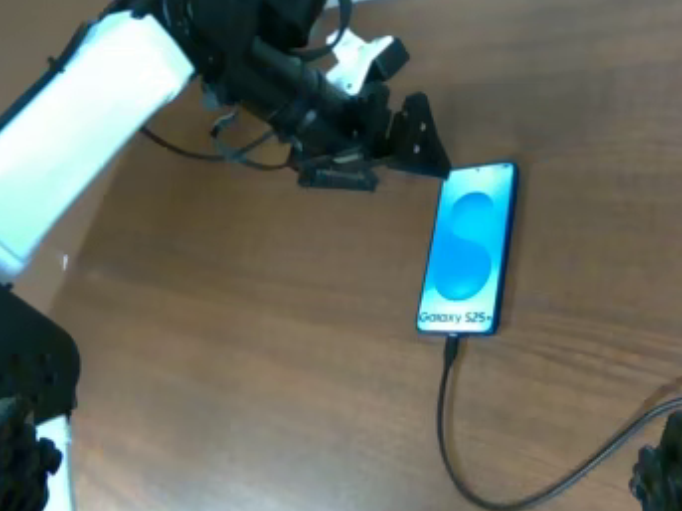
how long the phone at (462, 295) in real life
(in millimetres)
155
